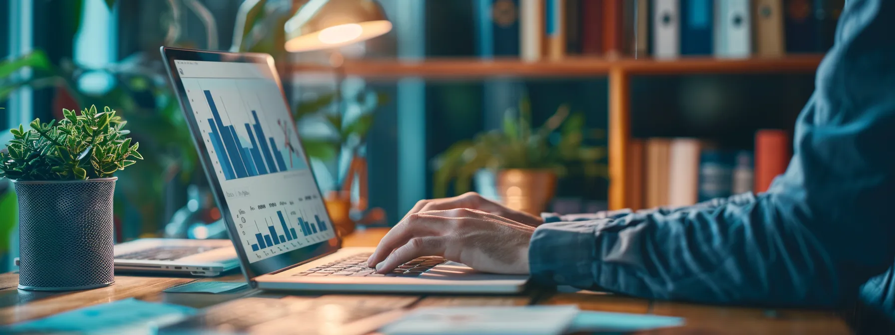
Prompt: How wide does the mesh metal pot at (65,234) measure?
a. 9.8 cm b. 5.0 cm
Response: a.

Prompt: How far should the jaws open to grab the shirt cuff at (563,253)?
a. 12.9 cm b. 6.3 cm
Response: b.

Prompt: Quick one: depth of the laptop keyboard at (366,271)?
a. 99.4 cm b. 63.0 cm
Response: a.

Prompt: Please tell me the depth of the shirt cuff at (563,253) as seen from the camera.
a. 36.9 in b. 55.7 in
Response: a.

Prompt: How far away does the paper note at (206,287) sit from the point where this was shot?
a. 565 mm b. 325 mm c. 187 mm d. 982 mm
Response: d.

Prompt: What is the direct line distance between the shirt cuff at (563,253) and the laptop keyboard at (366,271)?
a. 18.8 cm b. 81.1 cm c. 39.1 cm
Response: a.

